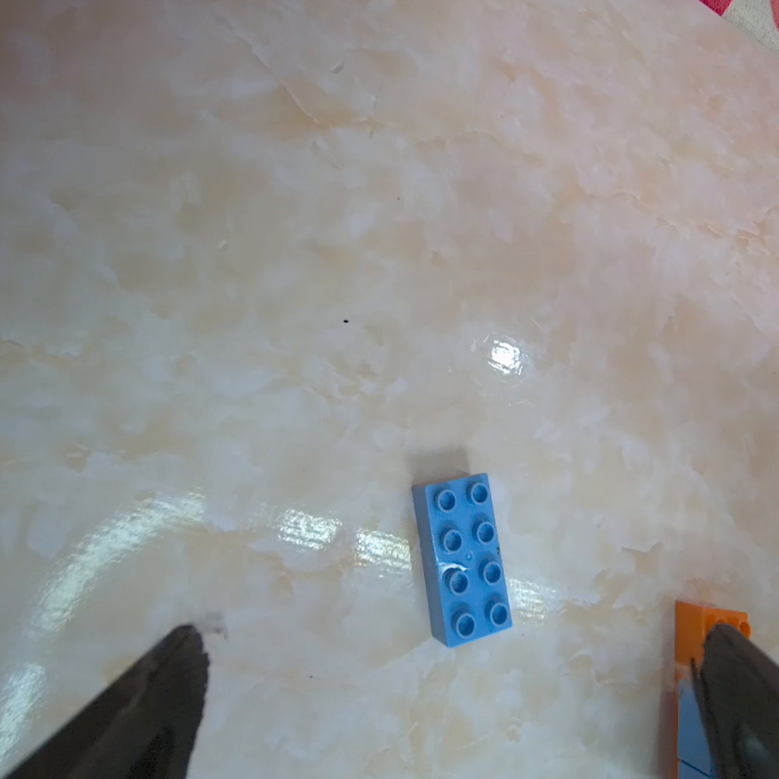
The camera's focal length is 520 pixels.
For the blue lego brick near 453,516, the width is 3.4 centimetres.
